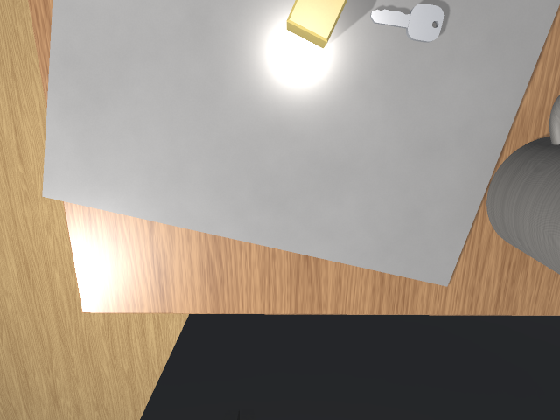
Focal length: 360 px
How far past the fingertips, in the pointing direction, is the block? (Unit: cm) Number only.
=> 14.7
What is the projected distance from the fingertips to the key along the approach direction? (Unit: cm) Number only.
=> 16.7
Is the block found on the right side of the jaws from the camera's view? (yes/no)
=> yes
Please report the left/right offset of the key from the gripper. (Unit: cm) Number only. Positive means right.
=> 9.4
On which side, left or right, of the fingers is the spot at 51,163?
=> left
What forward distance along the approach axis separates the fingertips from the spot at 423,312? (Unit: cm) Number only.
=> 17.8
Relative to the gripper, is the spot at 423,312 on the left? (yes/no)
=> no
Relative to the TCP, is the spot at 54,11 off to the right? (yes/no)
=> no
